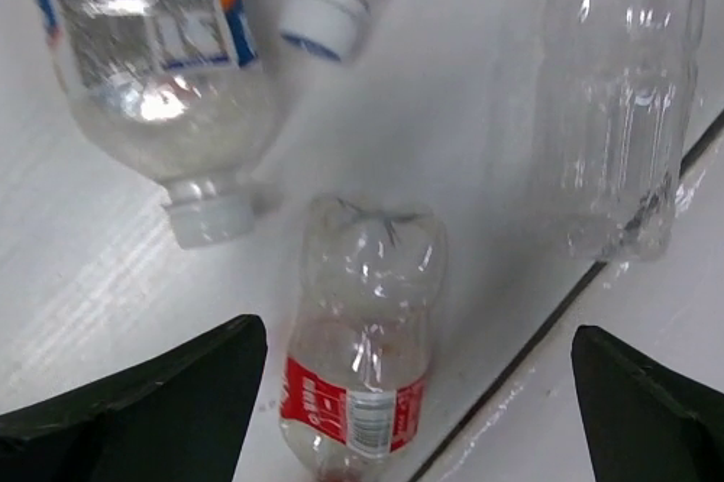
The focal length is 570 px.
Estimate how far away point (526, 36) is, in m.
0.27
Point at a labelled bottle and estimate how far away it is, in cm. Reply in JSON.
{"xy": [372, 262], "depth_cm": 21.7}
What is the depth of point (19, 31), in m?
0.22
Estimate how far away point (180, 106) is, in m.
0.19
